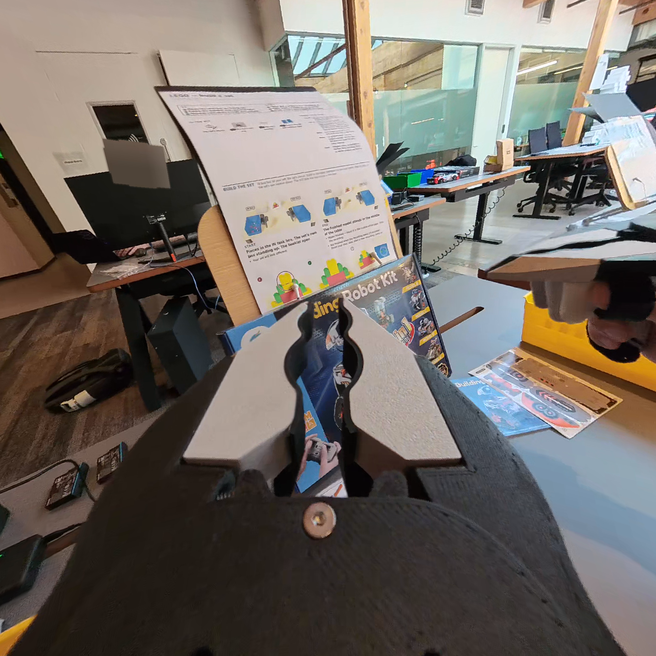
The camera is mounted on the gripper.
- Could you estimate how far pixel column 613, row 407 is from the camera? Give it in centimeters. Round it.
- 41 cm
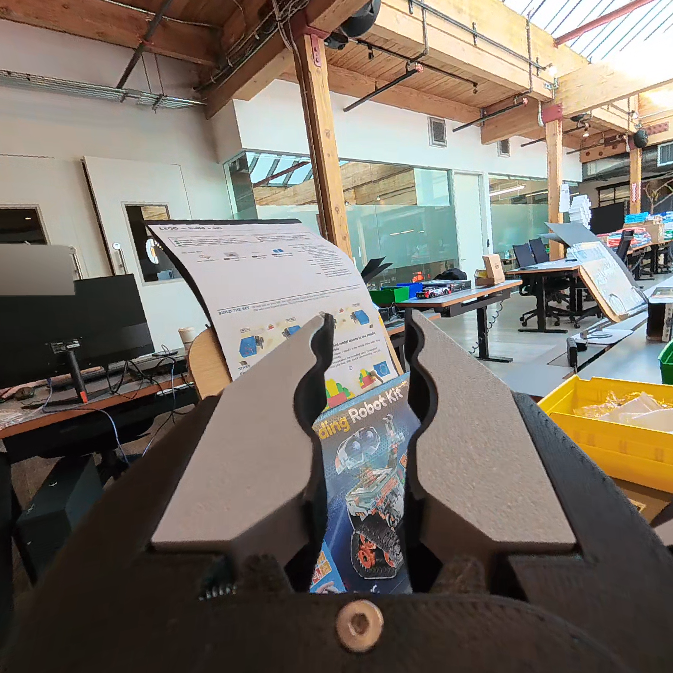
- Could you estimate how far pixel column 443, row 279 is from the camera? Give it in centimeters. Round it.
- 358 cm
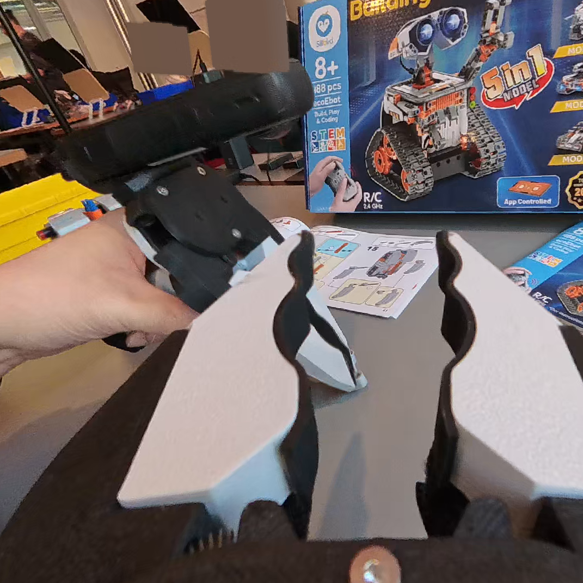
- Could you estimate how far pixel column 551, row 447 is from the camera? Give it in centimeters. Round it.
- 6 cm
